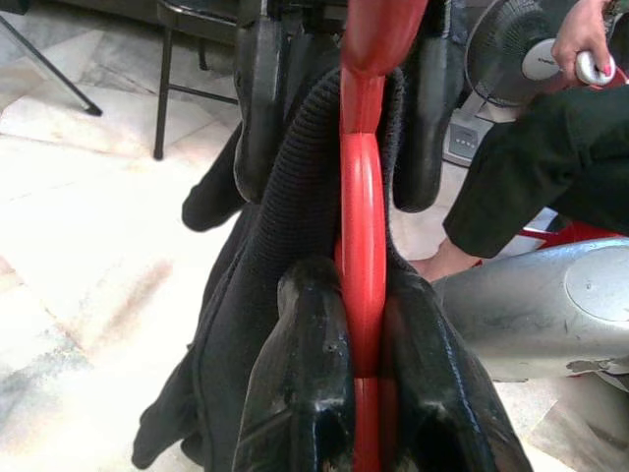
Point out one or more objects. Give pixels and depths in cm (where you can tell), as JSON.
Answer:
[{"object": "fan", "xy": [510, 59], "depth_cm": 110.3}, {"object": "red hanger", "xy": [363, 197]}]

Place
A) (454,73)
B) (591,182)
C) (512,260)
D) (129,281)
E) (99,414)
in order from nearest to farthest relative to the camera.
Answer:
(454,73), (512,260), (591,182), (99,414), (129,281)

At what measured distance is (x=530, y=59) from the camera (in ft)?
3.332

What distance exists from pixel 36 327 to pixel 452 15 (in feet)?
2.997

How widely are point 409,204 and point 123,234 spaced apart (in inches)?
36.68

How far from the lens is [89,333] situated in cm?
78.7

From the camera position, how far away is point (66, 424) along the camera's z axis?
0.695 meters

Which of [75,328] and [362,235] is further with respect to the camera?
[75,328]

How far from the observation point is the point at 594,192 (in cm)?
60.2

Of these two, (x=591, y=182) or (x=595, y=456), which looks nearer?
(x=591, y=182)

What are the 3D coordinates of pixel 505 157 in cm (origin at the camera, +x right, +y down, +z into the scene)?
(29.4, -12.1, 61.9)

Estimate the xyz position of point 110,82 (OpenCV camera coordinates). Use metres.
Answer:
(-0.615, -0.456, 1.176)

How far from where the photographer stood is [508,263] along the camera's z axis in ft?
0.947

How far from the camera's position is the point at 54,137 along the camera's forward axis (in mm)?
1025

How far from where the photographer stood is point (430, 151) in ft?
0.372

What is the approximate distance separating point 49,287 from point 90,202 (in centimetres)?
22.8

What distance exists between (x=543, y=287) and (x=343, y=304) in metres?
0.235

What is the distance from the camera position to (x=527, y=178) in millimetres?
611
